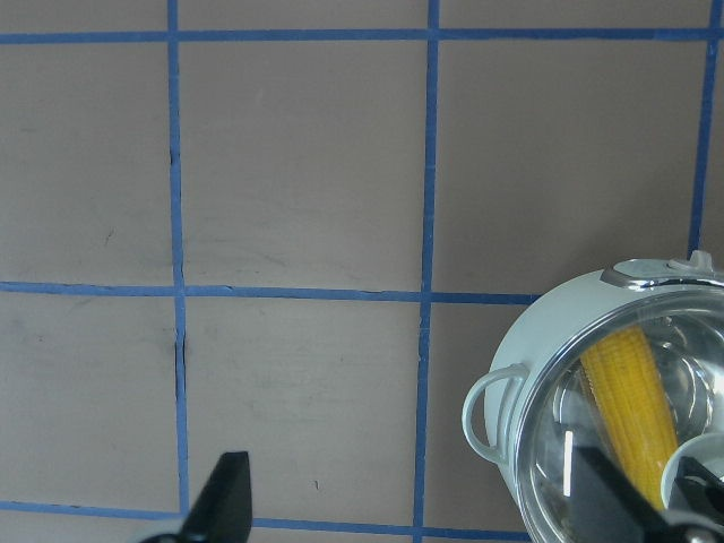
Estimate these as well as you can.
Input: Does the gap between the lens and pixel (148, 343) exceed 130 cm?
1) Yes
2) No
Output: 2
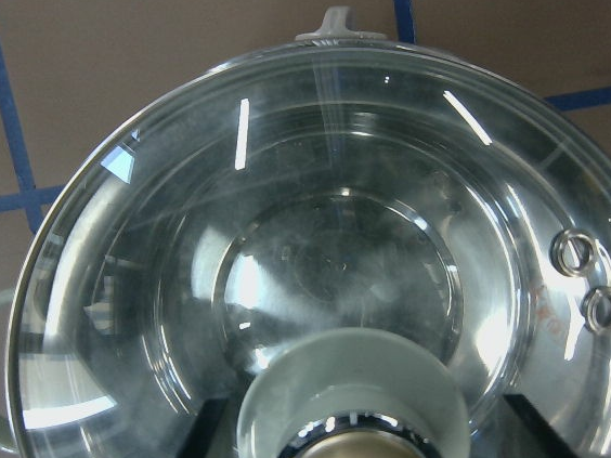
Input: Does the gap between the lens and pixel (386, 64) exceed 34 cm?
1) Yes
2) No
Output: 2
